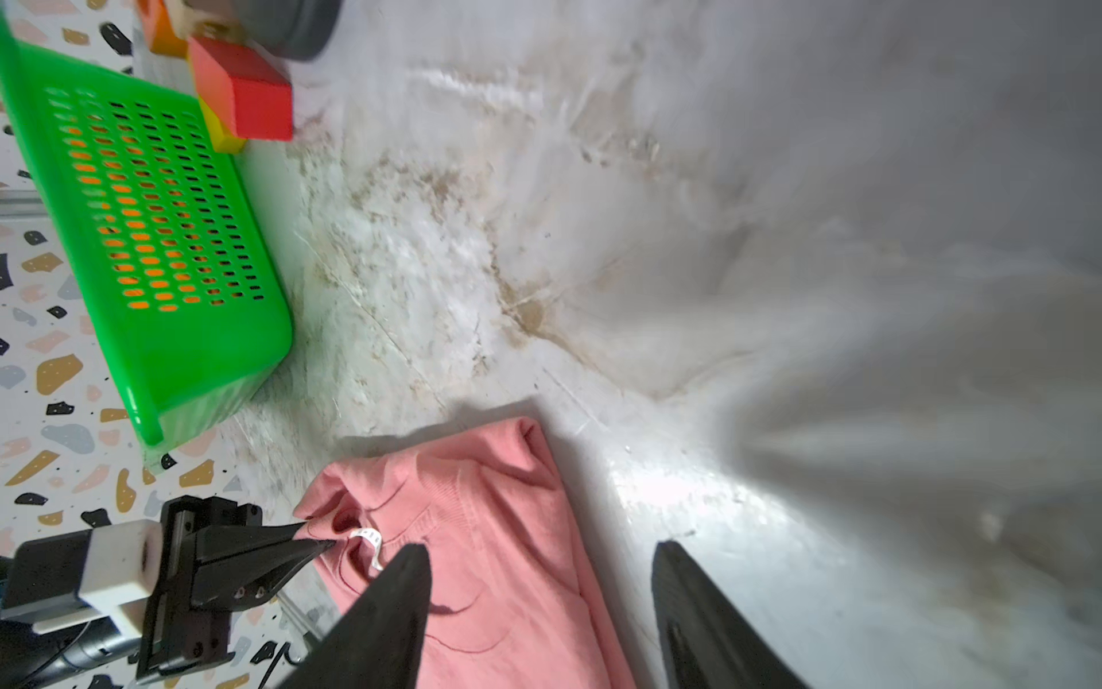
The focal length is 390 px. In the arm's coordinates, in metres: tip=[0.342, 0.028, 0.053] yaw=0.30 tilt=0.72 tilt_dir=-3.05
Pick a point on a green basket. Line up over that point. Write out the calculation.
Green basket: pixel (147, 204)
Where the gripper would land: (631, 474)
Error right in the image ~ -0.302 m
Error up in the image ~ 0.075 m
Image right, in the arm's axes = (cos(yaw), sin(yaw)) = (cos(0.30), sin(0.30)) = (0.955, 0.296)
Image up, in the arm's axes = (-sin(yaw), cos(yaw)) = (-0.296, 0.955)
Move = error right * image right + error up * image up = -0.302 * (0.955, 0.296) + 0.075 * (-0.296, 0.955) = (-0.311, -0.018) m
Goal = tip + move = (0.342, 0.028) + (-0.311, -0.018) = (0.031, 0.010) m
Length of the move = sqrt((-0.311)**2 + (-0.018)**2) = 0.312 m
Lined up to begin with (within 0.02 m)? 0.312 >= 0.02, so no
